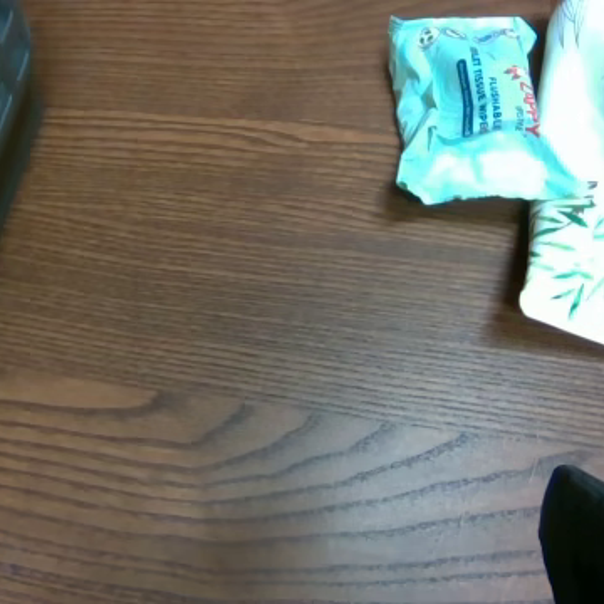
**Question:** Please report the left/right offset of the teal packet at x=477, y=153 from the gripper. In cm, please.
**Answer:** right by 10.5

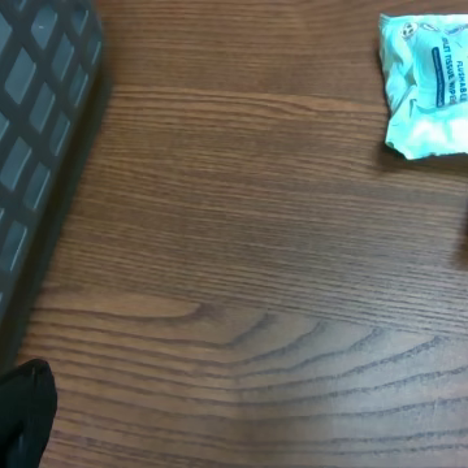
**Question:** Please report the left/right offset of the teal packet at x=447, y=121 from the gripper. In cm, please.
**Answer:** right by 10.6

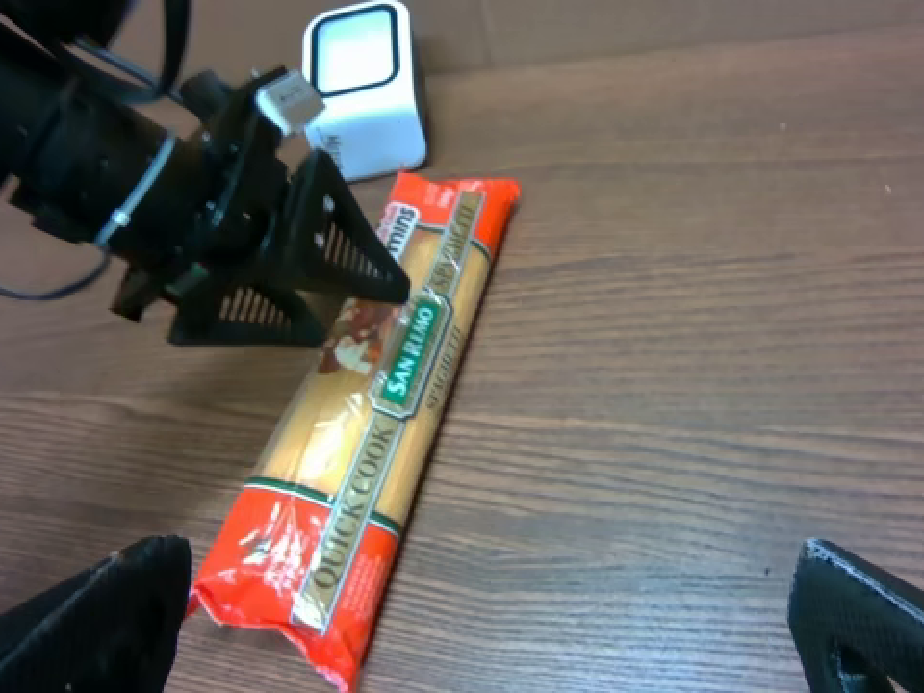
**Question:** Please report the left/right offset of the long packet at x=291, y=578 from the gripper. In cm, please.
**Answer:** left by 8.3

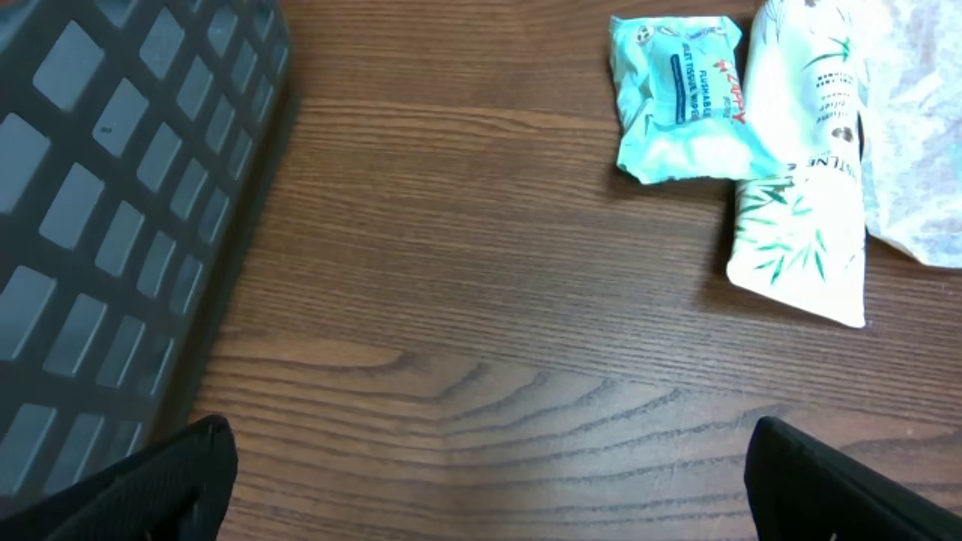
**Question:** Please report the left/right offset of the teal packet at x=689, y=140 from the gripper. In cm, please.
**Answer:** right by 10.6

